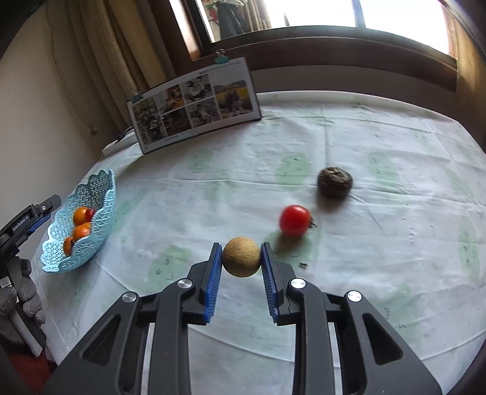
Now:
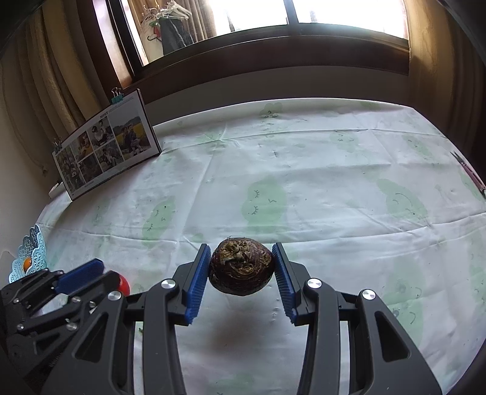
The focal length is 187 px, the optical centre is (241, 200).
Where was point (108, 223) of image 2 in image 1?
[222, 169]
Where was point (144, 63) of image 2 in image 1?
[213, 40]
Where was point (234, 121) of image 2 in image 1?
[328, 104]
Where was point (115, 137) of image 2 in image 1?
[215, 95]
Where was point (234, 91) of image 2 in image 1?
[309, 79]
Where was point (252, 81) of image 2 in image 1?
[326, 73]
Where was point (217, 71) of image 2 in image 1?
[294, 58]
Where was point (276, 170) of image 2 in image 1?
[382, 147]
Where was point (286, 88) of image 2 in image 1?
[355, 85]
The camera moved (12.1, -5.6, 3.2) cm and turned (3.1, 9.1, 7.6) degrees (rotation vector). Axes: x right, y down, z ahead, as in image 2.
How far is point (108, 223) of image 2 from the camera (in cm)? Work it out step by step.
Match in image 1: (222, 169)
Lens distortion: too large to triangulate
Depth by eye ≈ 22.6 cm
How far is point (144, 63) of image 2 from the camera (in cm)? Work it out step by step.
Match in image 1: (213, 40)
Lens distortion: too large to triangulate
Depth by eye ≈ 62.6 cm
